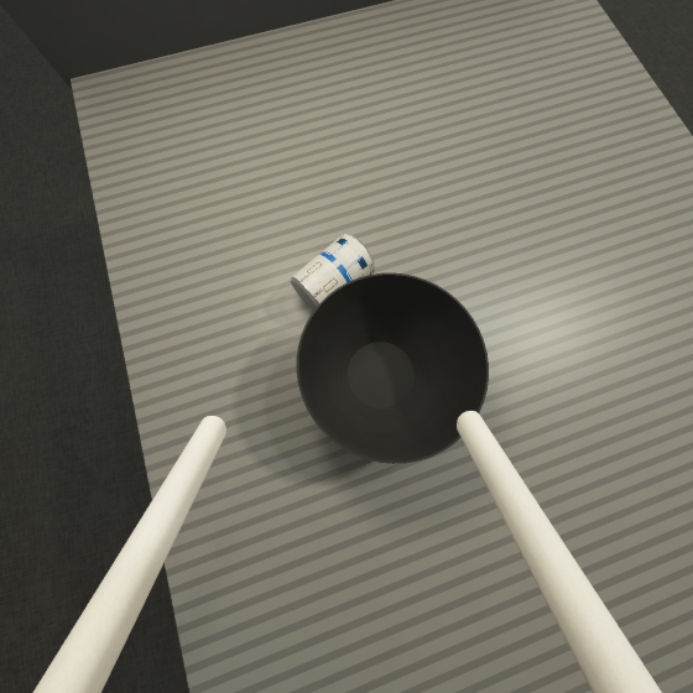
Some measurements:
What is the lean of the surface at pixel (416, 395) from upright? Approximately 51 deg.
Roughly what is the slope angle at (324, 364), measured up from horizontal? Approximately 52 deg.
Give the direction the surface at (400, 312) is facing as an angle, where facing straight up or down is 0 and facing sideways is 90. Approximately 56 deg.
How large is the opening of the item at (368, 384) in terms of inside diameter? Approximately 219 millimetres.
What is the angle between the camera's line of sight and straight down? Approximately 13 deg.
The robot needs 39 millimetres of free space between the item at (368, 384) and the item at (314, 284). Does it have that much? No.
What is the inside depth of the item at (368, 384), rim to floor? Approximately 113 millimetres.
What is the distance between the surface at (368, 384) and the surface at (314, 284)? Approximately 167 millimetres.
